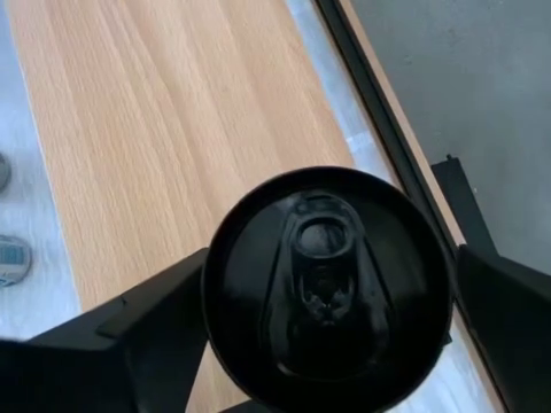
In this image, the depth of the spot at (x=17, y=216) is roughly 417 millimetres.
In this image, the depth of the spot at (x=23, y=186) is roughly 423 millimetres.
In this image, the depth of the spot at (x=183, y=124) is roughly 260 millimetres.
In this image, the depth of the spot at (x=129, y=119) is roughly 264 millimetres.
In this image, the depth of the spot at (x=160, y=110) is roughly 264 millimetres.
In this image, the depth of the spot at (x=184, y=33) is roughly 273 millimetres.
